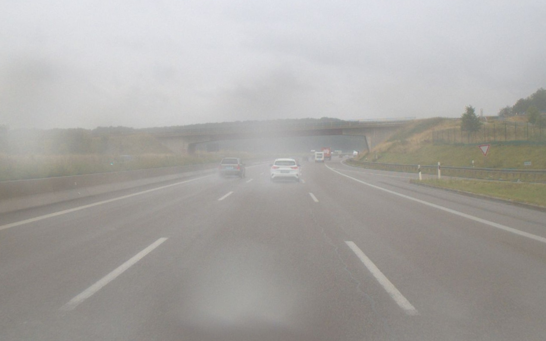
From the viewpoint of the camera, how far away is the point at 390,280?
8.60m

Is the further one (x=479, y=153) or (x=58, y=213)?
(x=479, y=153)

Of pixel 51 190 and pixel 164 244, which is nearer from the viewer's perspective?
pixel 164 244

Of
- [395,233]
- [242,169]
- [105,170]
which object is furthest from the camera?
[242,169]

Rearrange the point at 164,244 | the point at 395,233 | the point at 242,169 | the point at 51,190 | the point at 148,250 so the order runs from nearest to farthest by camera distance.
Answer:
the point at 148,250, the point at 164,244, the point at 395,233, the point at 51,190, the point at 242,169

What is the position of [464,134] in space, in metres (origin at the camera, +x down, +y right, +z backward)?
(-3.05, 17.15, -61.72)

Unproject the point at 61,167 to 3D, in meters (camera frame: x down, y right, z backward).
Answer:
(-0.10, -7.40, -24.59)

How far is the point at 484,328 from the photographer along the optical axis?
6.21 m

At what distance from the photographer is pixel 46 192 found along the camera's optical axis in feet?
70.0

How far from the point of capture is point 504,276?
30.3 feet

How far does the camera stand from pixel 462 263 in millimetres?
10408

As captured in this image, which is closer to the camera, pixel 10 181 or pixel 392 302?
pixel 392 302

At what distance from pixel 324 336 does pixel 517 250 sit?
6929 mm

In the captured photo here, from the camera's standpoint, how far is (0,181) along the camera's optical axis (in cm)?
1878

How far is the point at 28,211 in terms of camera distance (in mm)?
18982

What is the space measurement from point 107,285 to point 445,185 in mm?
30672

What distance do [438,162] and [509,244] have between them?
34045 millimetres

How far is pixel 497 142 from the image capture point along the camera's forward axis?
61084 mm

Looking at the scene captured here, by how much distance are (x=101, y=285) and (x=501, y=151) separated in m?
62.4

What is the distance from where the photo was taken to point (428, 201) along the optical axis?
81.9 ft

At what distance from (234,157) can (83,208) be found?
27.2m

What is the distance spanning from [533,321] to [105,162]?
87.7 feet

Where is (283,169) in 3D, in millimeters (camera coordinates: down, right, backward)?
(-57, 600, -41023)
